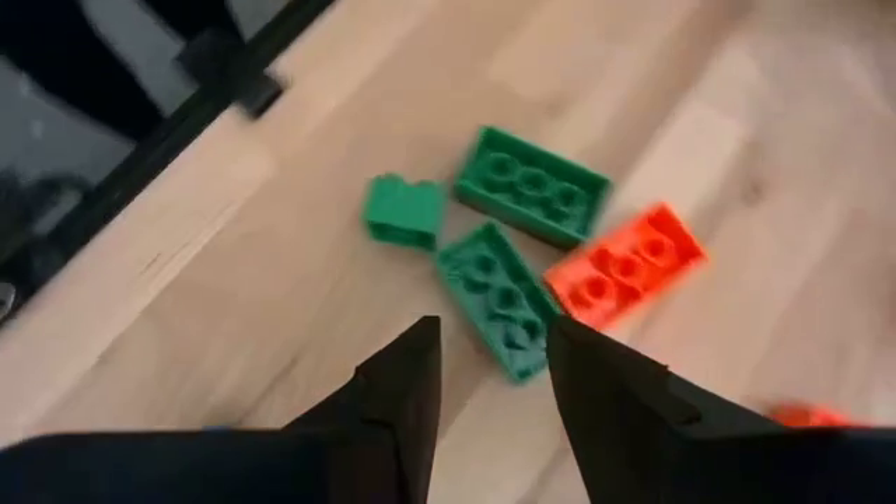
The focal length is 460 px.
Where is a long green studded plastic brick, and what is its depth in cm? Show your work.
Location: (499, 303)
Opposite edges: (472, 323), (536, 280)
Size in pixels = √((536 - 472)² + (323 - 280)²) = 77 px
Actual size ≈ 3.3 cm
Depth = focal length × actual size / size in pixels = 460 × 3.3 / 77 = 19.7 cm
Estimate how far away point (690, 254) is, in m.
0.201
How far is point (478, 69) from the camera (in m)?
0.240
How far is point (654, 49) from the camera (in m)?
0.247
